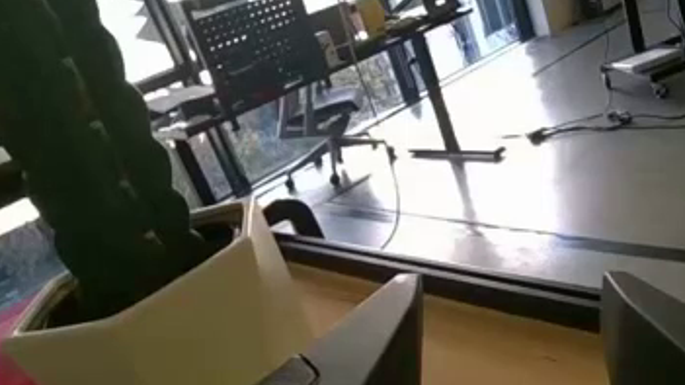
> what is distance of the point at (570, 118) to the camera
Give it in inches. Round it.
138 inches.
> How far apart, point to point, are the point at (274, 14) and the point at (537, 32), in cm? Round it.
356 centimetres.
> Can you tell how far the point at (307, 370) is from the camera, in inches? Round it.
3 inches.
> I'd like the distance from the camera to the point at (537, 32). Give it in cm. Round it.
550 centimetres.
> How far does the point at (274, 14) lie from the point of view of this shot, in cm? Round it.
266 centimetres.
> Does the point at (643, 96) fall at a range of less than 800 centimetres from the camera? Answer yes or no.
Yes.
